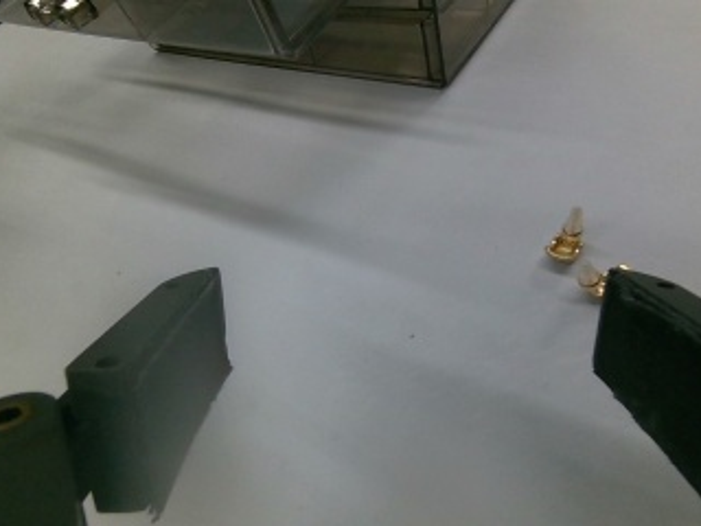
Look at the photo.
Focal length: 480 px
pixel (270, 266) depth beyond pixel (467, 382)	4.9 centimetres
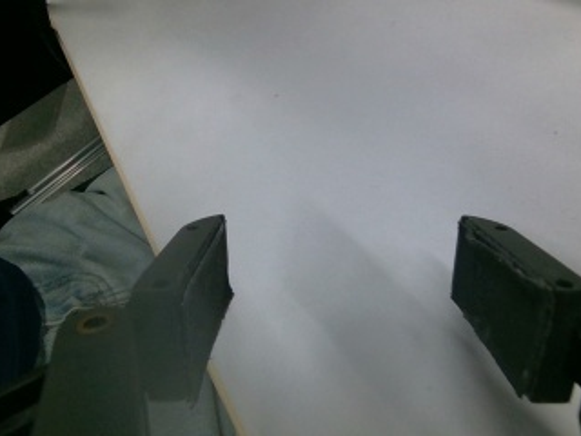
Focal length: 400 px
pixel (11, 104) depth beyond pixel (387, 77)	108.2 centimetres
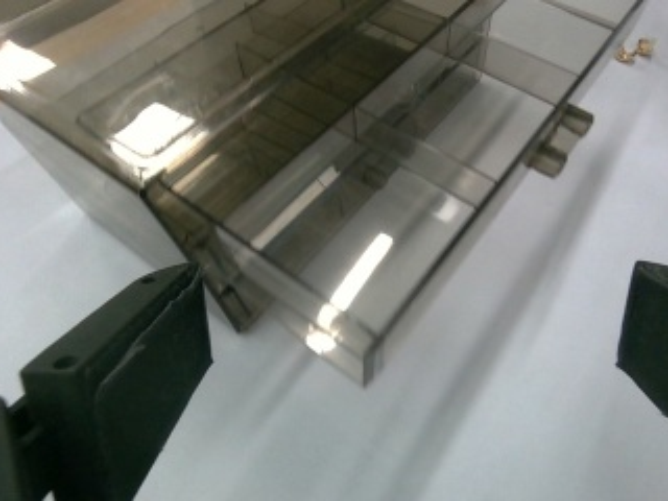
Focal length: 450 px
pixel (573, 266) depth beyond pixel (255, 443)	3.0 centimetres
